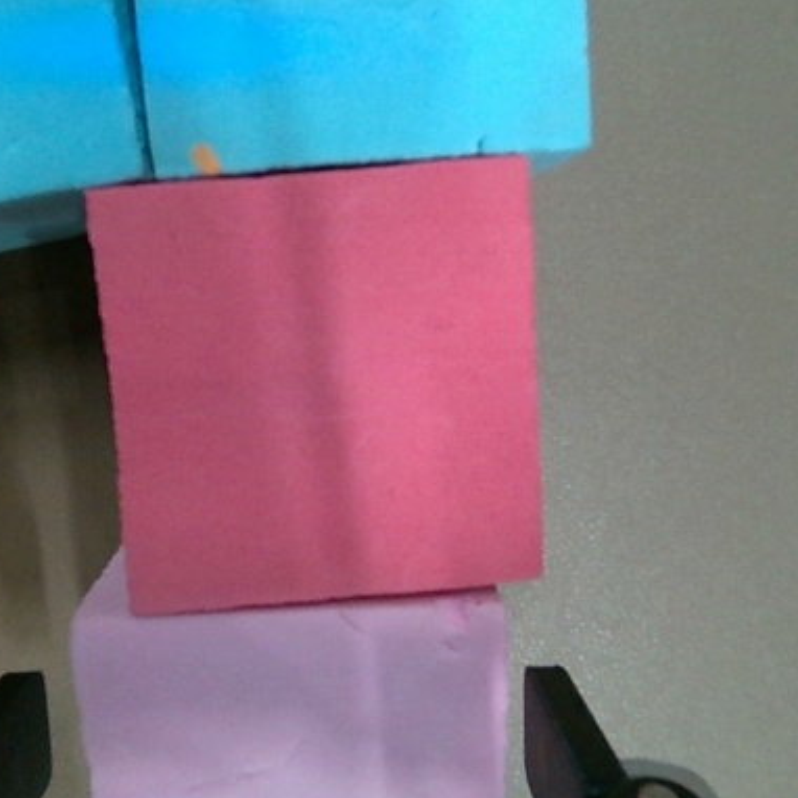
left/right shift for the red block seen at [320, 372] (centimetres): 0.8 to the right
fingers-to-red block seen at [320, 372] vertical offset, tool frame (centimetres): 6.7 up
the pink block seen at [297, 738] fingertip range (centimetres): 4.8
